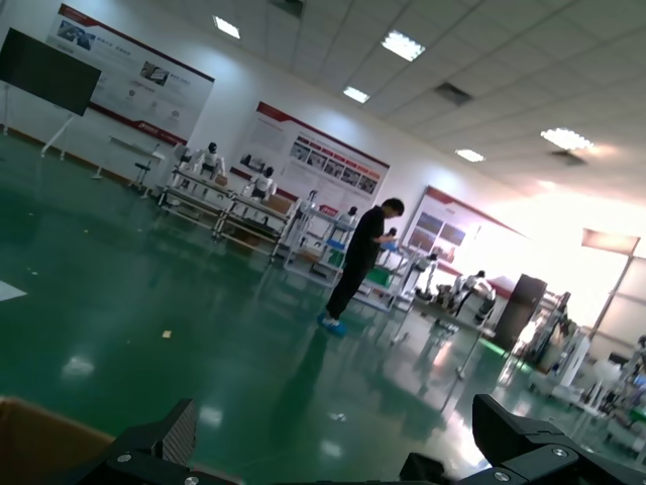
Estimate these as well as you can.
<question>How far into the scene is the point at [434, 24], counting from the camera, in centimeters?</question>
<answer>It's 444.1 cm away.</answer>
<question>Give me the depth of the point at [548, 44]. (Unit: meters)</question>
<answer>Estimated at 3.931 m.</answer>
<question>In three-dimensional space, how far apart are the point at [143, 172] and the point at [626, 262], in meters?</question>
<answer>It comes to 9.085 m.</answer>
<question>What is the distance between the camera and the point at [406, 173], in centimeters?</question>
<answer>It's 817.7 cm away.</answer>
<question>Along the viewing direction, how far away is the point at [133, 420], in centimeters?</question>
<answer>About 179.5 cm from the camera.</answer>
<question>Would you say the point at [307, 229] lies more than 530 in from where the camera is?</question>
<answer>no</answer>
